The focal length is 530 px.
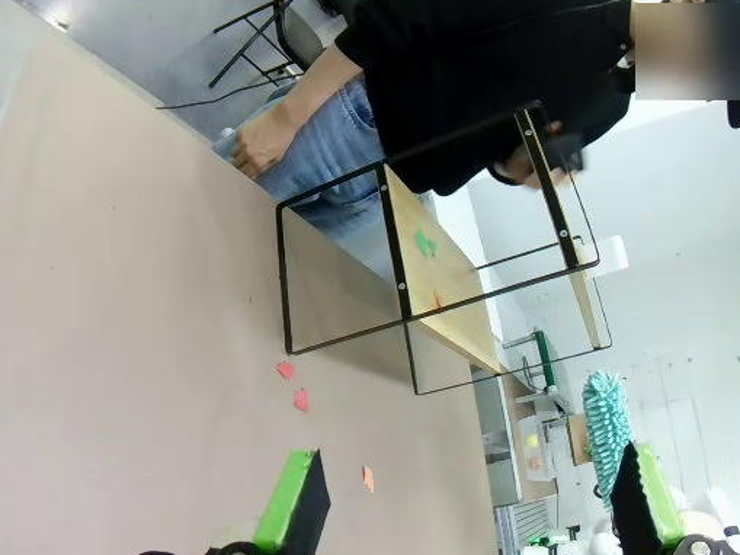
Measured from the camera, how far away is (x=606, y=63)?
0.844 m

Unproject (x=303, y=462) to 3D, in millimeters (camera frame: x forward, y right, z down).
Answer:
(124, -16, 46)

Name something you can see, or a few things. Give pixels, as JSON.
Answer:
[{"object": "shelf", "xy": [449, 284]}]

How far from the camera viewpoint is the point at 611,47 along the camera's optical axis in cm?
82.5

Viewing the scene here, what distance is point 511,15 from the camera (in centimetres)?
80.1

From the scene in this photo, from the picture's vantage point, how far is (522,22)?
81.0 centimetres

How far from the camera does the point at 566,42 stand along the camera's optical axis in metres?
0.821

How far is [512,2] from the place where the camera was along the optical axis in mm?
787

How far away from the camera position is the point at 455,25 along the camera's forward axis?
81.0 cm

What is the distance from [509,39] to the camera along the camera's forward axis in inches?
32.51
